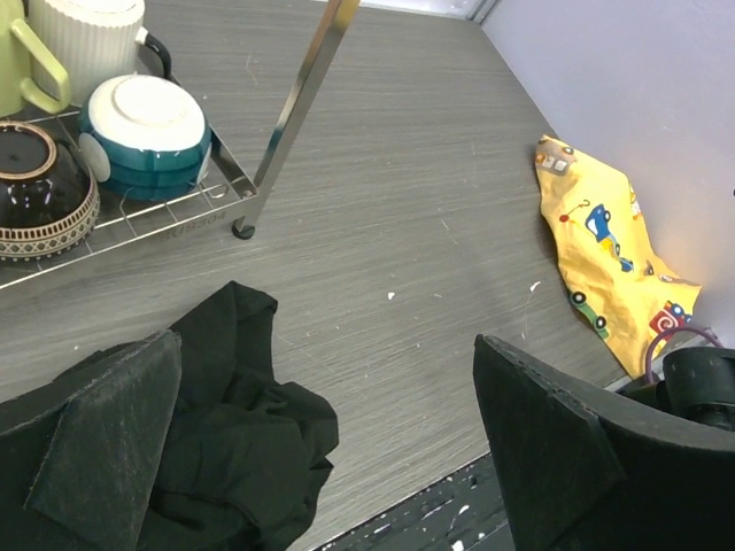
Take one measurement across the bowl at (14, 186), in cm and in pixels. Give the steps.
Real size ≈ 9.8 cm
Edge pixels: (14, 122), (14, 260)
Apparent size = 260 − 122 = 138 px
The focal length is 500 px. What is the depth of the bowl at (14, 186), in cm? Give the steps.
Depth = focal length × real size ÷ apparent size = 500 × 9.8 ÷ 138 = 35.5 cm
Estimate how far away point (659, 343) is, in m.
0.661
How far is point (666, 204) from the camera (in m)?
0.798
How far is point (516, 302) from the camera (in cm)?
63.4
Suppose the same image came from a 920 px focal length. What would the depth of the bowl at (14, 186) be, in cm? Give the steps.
Depth = focal length × real size ÷ apparent size = 920 × 9.8 ÷ 138 = 65.3 cm
